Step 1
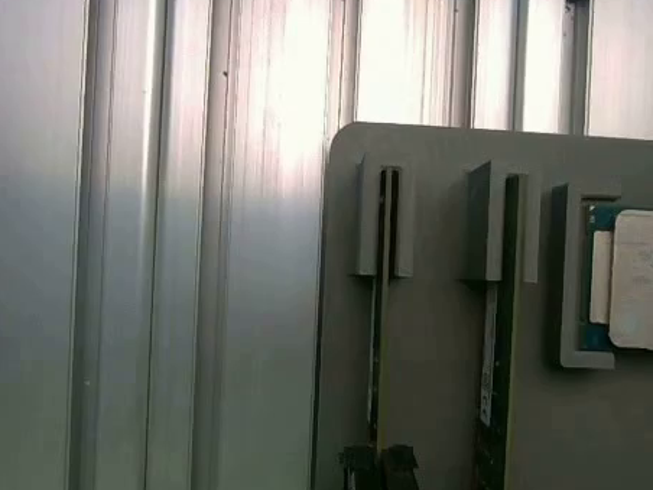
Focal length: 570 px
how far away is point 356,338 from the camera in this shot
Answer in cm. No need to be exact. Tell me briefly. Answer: The range from the camera to point 356,338 is 18 cm.
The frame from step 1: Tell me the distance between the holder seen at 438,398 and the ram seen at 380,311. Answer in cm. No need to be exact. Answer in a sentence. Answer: The distance from the holder seen at 438,398 to the ram seen at 380,311 is 4 cm.
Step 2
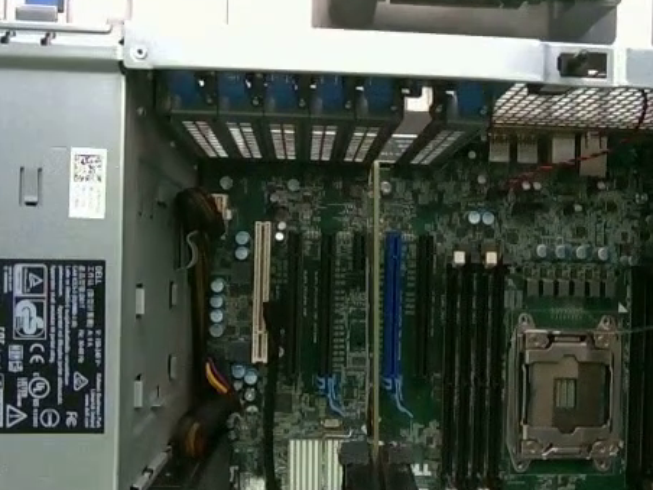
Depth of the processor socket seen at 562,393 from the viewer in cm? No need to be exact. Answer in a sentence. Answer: From the lens, the processor socket seen at 562,393 is about 36 cm away.
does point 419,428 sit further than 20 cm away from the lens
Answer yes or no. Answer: yes
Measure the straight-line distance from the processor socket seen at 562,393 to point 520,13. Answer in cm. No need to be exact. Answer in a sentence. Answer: The real-world distance between the processor socket seen at 562,393 and point 520,13 is approximately 25 cm.
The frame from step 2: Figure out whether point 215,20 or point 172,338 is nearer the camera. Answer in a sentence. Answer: For point 172,338 versus point 215,20, closer to the camera is point 172,338.
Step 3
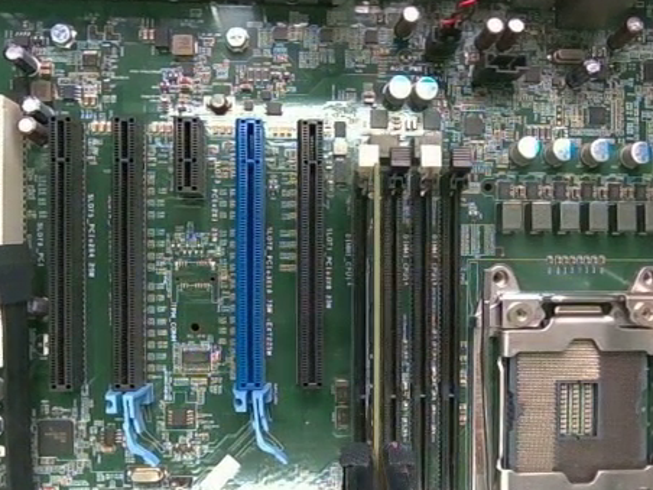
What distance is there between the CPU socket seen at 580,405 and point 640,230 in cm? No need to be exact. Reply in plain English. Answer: Straight-line distance, the CPU socket seen at 580,405 to point 640,230: 7 cm.
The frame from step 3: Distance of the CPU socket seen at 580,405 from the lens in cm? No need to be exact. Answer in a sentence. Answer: The distance between the lens and the CPU socket seen at 580,405 is 20 cm.
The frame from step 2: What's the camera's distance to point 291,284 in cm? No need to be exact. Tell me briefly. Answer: The photo places point 291,284 at a depth of 35 cm.
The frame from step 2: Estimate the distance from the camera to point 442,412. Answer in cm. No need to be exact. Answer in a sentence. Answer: From where the picture was taken, point 442,412 is about 35 cm away.
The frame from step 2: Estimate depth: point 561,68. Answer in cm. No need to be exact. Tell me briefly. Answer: The range from the camera to point 561,68 is 22 cm.
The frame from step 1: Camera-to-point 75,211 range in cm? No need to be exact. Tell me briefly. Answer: Looking through the camera, point 75,211 is about 19 cm away.
